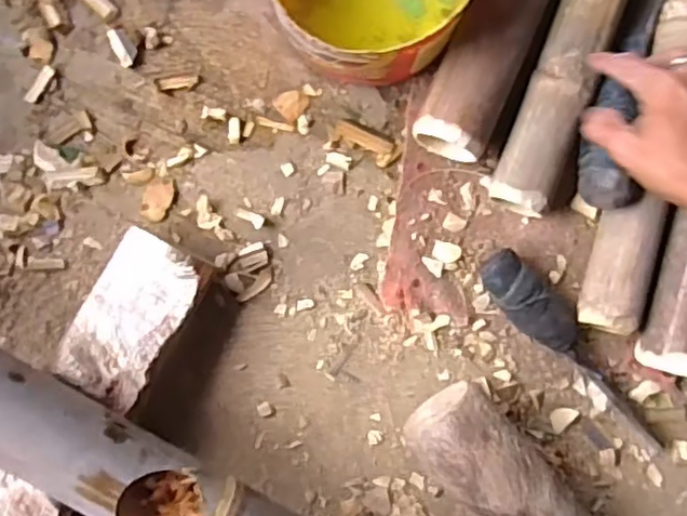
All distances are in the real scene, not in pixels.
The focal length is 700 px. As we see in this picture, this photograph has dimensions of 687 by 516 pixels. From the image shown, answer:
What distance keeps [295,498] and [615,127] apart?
0.352 m

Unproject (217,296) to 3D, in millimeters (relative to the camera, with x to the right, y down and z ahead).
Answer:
(-95, 28, 539)

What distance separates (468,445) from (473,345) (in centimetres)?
9.5

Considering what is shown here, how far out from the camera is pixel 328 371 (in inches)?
21.39

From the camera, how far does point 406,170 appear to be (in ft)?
1.762

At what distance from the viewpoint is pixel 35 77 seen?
529 millimetres

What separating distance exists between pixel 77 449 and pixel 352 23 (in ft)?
1.153

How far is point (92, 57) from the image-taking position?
0.532 m

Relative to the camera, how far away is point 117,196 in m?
0.535

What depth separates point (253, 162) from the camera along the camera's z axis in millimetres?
542

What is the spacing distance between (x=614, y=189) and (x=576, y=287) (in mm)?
93

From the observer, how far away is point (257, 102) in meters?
0.541

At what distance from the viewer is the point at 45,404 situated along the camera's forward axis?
440 millimetres

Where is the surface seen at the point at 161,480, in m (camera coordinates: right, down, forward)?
(-0.119, 0.145, 0.473)

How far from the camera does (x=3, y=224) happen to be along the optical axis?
52.5cm

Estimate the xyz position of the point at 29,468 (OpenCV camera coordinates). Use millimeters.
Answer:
(-187, 125, 434)

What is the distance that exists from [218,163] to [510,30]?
240 millimetres

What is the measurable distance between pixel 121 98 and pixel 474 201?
28.2 cm
